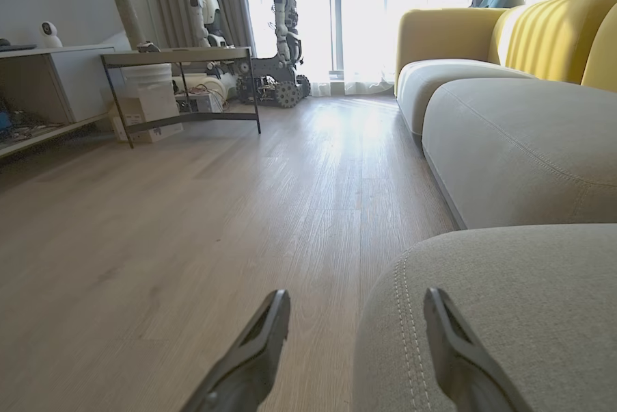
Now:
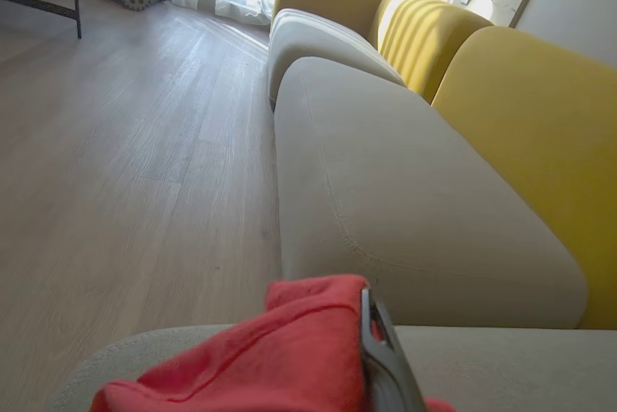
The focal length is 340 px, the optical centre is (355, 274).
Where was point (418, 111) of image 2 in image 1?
[575, 88]
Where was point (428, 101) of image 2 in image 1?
[577, 83]
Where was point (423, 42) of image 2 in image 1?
[554, 37]
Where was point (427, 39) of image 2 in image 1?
[559, 33]
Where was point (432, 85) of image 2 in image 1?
[576, 70]
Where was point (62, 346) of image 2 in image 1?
[309, 325]
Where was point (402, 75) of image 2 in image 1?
[538, 75]
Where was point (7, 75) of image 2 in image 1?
[223, 165]
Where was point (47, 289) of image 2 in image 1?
[288, 288]
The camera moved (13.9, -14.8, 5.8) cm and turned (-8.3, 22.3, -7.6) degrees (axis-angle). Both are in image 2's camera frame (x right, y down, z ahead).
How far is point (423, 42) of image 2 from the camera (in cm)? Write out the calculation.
Match in image 1: (554, 37)
Lens distortion: too large to triangulate
Depth ≈ 158.7 cm
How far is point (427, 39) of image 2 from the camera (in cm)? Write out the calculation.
Match in image 1: (559, 33)
Lens distortion: too large to triangulate
Depth ≈ 155.3 cm
